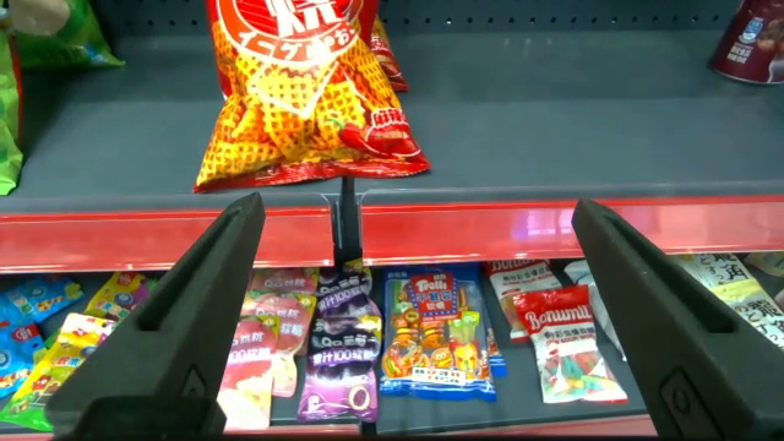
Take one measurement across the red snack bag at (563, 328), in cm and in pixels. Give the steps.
Actual span ≈ 17.1 cm
Opposite edges: (552, 289), (585, 399)
Span in the image = √((585 - 552)² + (399 - 289)²) = 115 px
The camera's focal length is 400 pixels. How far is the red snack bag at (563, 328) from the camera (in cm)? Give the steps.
Distance from the camera = focal length × actual span / span in the image = 400 × 17.1 / 115 = 59.5 cm
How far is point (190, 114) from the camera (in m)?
0.336
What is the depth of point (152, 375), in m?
0.067
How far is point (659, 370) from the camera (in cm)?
8.7
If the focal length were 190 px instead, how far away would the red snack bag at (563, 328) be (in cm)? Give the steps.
Distance from the camera = focal length × actual span / span in the image = 190 × 17.1 / 115 = 28.3 cm
